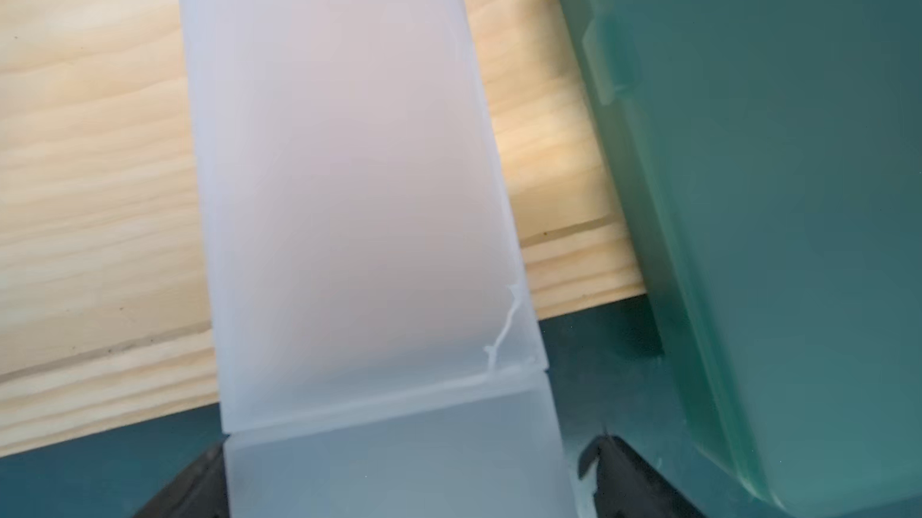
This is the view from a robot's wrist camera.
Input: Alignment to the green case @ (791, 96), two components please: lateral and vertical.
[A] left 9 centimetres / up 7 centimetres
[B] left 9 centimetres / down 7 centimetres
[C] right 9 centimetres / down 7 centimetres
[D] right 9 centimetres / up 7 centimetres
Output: D
